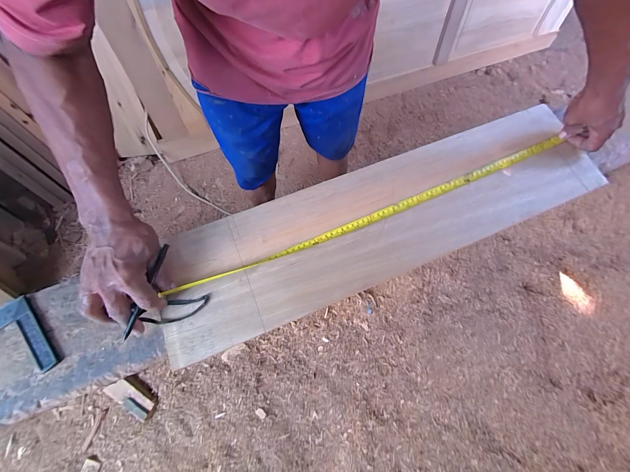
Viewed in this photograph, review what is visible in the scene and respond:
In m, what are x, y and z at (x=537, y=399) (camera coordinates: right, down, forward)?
(0.421, 0.310, 0.509)

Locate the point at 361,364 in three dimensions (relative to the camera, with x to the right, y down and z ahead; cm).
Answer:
(9.7, 26.4, 55.4)

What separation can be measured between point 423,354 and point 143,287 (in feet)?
1.720

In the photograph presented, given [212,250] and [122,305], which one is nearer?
[122,305]

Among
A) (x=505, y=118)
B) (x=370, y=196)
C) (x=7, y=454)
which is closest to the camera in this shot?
(x=370, y=196)

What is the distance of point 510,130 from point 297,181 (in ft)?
2.811

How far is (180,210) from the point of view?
1175mm

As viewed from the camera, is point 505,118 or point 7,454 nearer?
point 505,118

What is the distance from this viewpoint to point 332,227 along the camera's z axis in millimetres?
462

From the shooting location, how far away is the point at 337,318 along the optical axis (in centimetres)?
57.2

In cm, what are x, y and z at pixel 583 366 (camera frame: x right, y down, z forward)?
(53.9, 26.2, 54.0)

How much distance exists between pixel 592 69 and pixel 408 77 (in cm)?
113.8

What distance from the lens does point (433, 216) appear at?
18.62 inches

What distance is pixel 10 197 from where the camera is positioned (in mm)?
1080

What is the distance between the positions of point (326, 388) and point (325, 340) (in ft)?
0.294

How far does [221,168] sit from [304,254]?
0.939 m

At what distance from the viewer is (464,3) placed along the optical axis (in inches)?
47.69

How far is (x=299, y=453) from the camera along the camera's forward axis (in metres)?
0.502

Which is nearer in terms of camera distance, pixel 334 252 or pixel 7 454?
pixel 334 252

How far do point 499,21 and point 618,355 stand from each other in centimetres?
156.5

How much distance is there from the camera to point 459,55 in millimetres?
1403

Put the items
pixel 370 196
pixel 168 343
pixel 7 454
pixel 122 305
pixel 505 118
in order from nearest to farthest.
pixel 122 305 → pixel 168 343 → pixel 370 196 → pixel 505 118 → pixel 7 454

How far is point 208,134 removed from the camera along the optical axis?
3.850 ft
